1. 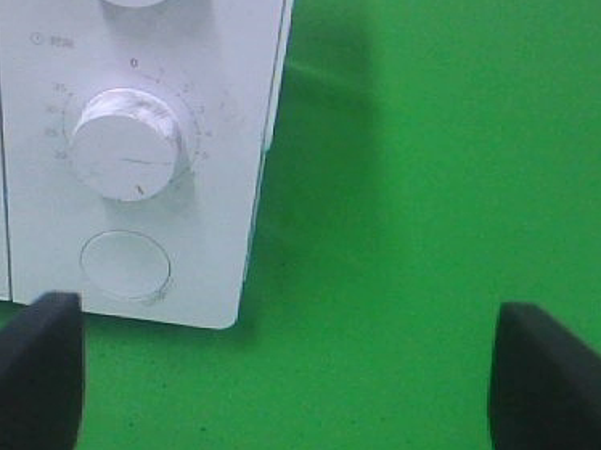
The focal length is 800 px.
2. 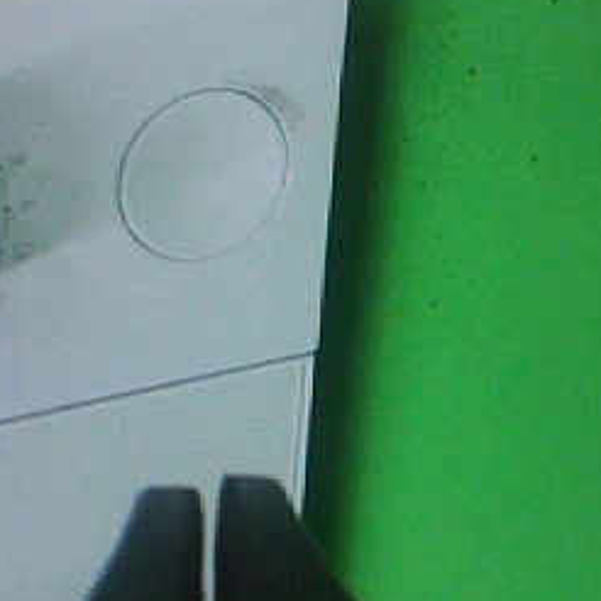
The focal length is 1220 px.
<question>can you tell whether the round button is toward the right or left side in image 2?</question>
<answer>left</answer>
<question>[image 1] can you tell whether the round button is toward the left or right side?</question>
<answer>left</answer>
